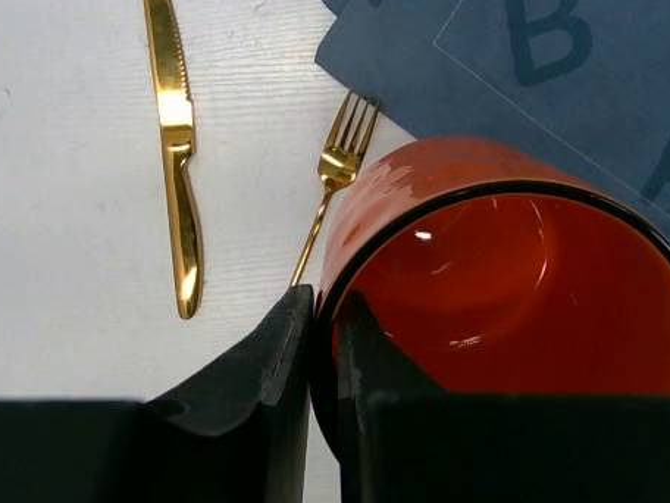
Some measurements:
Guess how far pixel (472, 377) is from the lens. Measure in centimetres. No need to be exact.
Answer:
Around 19 cm.
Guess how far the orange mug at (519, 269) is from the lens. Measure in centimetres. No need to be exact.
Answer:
Around 20 cm.
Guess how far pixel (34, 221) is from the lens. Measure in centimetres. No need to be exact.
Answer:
Around 35 cm.
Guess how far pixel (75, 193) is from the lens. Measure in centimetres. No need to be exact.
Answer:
Around 35 cm.
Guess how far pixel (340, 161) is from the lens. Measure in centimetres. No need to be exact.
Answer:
Around 33 cm.
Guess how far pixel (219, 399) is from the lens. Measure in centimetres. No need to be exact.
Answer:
Around 8 cm.
